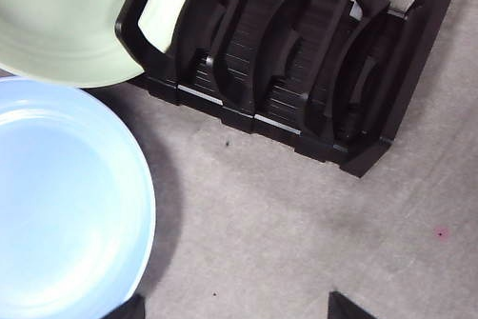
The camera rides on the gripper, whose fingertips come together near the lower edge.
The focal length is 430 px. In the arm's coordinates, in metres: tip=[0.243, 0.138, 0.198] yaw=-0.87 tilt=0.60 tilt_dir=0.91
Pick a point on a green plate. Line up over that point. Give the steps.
Green plate: at (46, 29)
Where the gripper would land: (269, 301)
Offset right in the picture ≈ -0.139 m
Offset up in the picture ≈ 0.169 m
Picture right, in the arm's axes = (cos(yaw), sin(yaw)) = (cos(-0.87), sin(-0.87)) = (0.645, -0.764)
Picture up, in the arm's axes = (-sin(yaw), cos(yaw)) = (0.764, 0.645)
Move = offset right · picture right + offset up · picture up = -0.139 · (0.645, -0.764) + 0.169 · (0.764, 0.645) = (0.039, 0.215) m
Goal = tip + move = (0.243, 0.138) + (0.039, 0.215) = (0.282, 0.353) m
Distance to move = √(0.039² + 0.215²) = 0.219 m
Lined up to begin with (within 0.02 m)? 0.219 ≥ 0.02, so no
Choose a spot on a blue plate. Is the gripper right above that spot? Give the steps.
Blue plate: at (39, 196)
Where the gripper would land: (269, 301)
Offset right in the picture ≈ -0.163 m
Offset up in the picture ≈ 0.072 m
Picture right, in the arm's axes = (cos(yaw), sin(yaw)) = (cos(-0.87), sin(-0.87)) = (0.645, -0.764)
Picture up, in the arm's axes = (-sin(yaw), cos(yaw)) = (0.764, 0.645)
Move = offset right · picture right + offset up · picture up = -0.163 · (0.645, -0.764) + 0.072 · (0.764, 0.645) = (-0.050, 0.171) m
Goal = tip + move = (0.243, 0.138) + (-0.050, 0.171) = (0.193, 0.309) m
Distance to move = √((-0.050)² + 0.171²) = 0.178 m
Lined up (within 0.02 m)? 0.178 ≥ 0.02, so no
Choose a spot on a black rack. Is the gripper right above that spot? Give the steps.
Black rack: at (346, 52)
Where the gripper would land: (269, 301)
Offset right in the picture ≈ 0.052 m
Offset up in the picture ≈ 0.161 m
Picture right, in the arm's axes = (cos(yaw), sin(yaw)) = (cos(-0.87), sin(-0.87)) = (0.645, -0.764)
Picture up, in the arm's axes = (-sin(yaw), cos(yaw)) = (0.764, 0.645)
Move = offset right · picture right + offset up · picture up = 0.052 · (0.645, -0.764) + 0.161 · (0.764, 0.645) = (0.157, 0.064) m
Goal = tip + move = (0.243, 0.138) + (0.157, 0.064) = (0.400, 0.202) m
Distance to move = √(0.157² + 0.064²) = 0.170 m
Lined up (within 0.02 m)? 0.170 ≥ 0.02, so no
